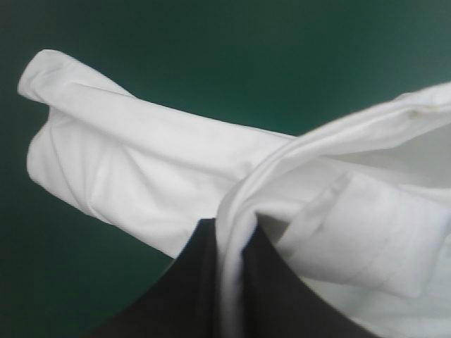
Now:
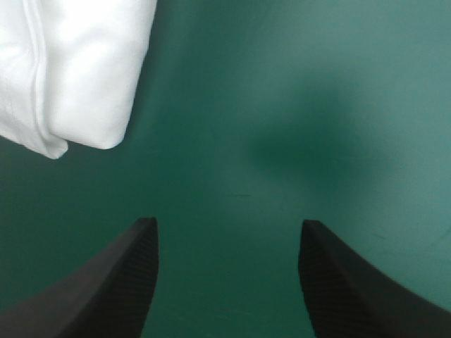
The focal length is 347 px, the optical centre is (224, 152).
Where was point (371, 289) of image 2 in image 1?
on the gripper
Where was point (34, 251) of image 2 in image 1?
out of view
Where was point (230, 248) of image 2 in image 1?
out of view
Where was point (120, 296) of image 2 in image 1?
on the gripper
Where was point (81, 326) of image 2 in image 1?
on the gripper
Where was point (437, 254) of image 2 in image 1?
out of view
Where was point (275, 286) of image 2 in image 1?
out of view
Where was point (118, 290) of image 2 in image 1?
on the gripper
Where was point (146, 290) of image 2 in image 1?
on the gripper
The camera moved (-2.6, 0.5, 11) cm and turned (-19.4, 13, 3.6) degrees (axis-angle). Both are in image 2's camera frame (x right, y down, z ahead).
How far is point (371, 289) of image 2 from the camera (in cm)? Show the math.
In image 1: it moves with the camera, so can't triangulate
Depth by eye ≈ 7.8 cm
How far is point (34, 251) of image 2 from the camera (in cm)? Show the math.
In image 1: out of view, so can't triangulate
Depth by eye ≈ 26.3 cm
